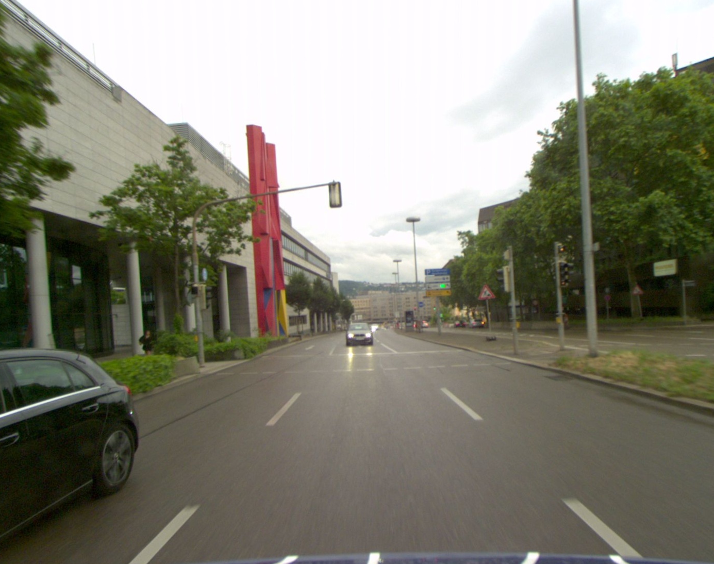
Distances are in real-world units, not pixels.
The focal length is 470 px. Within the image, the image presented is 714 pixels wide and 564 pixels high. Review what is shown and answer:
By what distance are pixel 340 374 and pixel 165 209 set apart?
1275cm

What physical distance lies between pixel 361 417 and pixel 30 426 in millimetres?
5100

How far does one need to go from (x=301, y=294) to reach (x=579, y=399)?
43.5 metres

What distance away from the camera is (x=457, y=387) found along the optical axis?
1034 cm

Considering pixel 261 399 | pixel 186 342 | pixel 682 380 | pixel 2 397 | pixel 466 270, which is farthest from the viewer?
pixel 466 270

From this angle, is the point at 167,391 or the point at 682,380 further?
the point at 167,391

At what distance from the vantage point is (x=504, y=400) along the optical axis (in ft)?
27.8

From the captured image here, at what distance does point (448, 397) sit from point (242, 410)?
13.2 ft

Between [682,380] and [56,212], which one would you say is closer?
[682,380]

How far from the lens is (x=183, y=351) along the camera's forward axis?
2027 cm

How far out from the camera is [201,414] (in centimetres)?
867

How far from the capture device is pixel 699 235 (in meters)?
29.1

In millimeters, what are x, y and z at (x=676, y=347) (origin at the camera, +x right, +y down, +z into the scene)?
(11854, 2434, 16704)

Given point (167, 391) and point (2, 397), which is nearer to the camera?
point (2, 397)

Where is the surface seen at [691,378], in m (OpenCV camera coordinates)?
(6.20, 1.78, 8.28)

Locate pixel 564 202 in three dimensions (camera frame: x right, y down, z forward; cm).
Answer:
(1429, -537, 3204)

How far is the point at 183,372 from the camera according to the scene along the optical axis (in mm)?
13064

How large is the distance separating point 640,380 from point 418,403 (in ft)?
14.3

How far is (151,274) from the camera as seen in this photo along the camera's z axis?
164 feet

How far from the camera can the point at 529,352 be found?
682 inches

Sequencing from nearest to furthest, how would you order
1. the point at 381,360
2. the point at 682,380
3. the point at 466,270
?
the point at 682,380
the point at 381,360
the point at 466,270

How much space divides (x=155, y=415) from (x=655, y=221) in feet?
100

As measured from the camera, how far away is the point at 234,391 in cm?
1114
